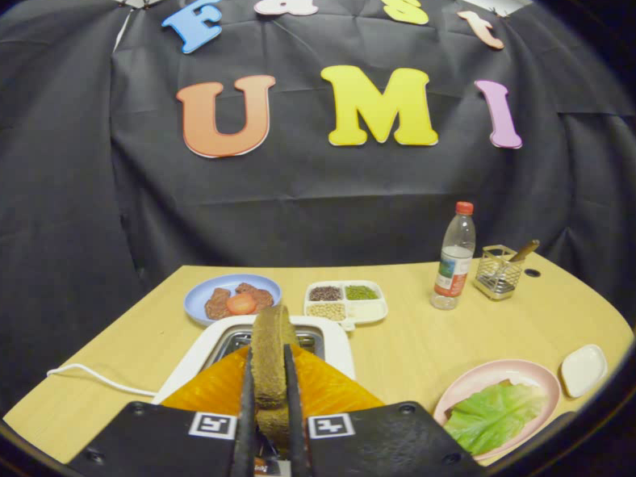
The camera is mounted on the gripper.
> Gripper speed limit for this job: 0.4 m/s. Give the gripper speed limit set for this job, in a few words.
0.4 m/s
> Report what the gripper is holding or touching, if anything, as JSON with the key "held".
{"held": "a brownish, rough-textured object between the jaws"}
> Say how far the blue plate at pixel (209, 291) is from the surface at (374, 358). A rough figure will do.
0.38 meters
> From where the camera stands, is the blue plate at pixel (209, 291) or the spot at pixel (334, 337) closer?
the spot at pixel (334, 337)
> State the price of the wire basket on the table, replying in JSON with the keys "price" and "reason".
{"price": null, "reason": "can't tell from the photo"}
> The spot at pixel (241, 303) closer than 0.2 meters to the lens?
no
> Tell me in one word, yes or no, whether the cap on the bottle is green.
No
